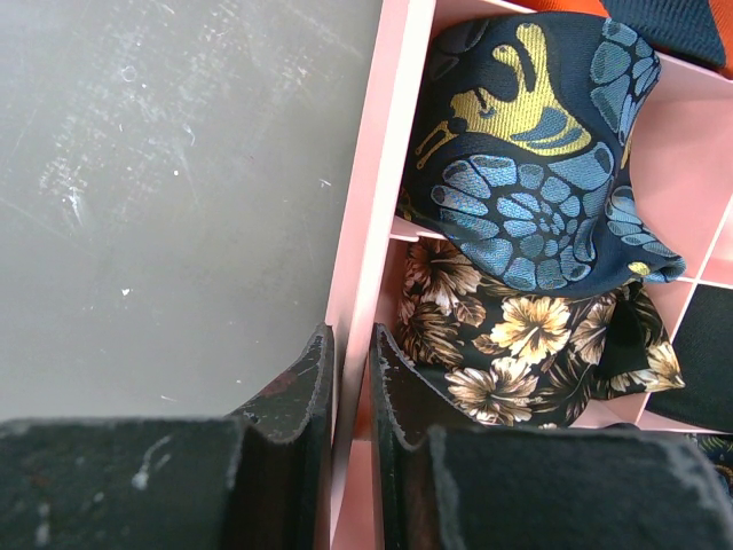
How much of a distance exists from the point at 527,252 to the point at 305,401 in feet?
0.319

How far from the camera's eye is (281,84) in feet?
0.556

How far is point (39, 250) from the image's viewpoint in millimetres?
175

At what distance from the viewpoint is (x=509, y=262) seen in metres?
0.152

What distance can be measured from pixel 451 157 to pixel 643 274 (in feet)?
0.252

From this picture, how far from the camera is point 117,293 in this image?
0.185 m

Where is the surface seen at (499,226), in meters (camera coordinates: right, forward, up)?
(0.045, 0.150, 0.018)

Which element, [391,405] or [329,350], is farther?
[329,350]

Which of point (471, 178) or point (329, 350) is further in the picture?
point (471, 178)

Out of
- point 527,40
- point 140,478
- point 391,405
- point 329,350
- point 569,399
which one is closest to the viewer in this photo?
point 140,478

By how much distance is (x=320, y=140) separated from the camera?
179 millimetres

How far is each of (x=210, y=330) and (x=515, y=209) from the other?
136 mm

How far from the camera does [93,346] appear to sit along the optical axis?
7.52 inches

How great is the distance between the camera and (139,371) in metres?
0.199

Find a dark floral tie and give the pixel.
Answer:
(538,344)

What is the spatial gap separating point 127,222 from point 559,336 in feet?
0.577

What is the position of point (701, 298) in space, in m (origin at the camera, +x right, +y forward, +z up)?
(0.135, 0.179, -0.008)

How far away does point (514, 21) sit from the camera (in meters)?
0.140
